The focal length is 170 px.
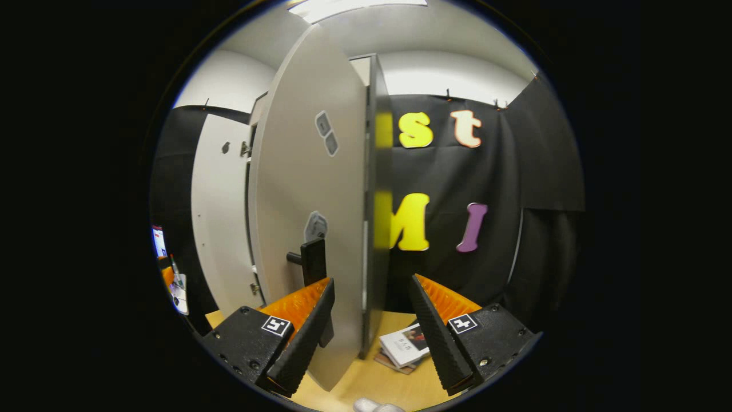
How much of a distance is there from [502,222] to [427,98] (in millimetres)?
909

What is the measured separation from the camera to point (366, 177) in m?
0.331

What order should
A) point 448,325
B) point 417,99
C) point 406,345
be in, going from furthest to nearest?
point 417,99
point 406,345
point 448,325

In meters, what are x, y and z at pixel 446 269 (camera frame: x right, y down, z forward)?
(0.442, 0.308, 0.839)

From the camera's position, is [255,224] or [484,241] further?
[484,241]

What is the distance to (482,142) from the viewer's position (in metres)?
0.666

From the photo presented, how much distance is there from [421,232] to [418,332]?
1.793 feet

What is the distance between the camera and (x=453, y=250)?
815mm

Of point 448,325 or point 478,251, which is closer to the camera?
point 448,325

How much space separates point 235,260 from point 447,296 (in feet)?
2.195

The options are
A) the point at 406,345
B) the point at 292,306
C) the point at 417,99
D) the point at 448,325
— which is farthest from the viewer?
the point at 417,99

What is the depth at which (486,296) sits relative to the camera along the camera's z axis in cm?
77.3

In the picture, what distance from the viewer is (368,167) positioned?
0.327 metres

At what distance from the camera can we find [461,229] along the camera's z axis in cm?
78.8

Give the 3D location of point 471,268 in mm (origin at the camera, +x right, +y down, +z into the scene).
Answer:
(592, 313, 799)

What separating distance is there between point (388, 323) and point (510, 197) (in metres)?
0.979

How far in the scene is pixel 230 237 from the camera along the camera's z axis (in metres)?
0.458

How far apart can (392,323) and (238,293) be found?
0.697m

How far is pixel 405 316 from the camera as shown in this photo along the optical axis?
28.57 inches

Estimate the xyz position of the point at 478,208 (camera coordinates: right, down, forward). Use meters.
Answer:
(0.577, -0.065, 0.744)

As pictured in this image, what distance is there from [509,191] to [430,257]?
2.064 ft

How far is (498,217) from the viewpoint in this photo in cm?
71.6
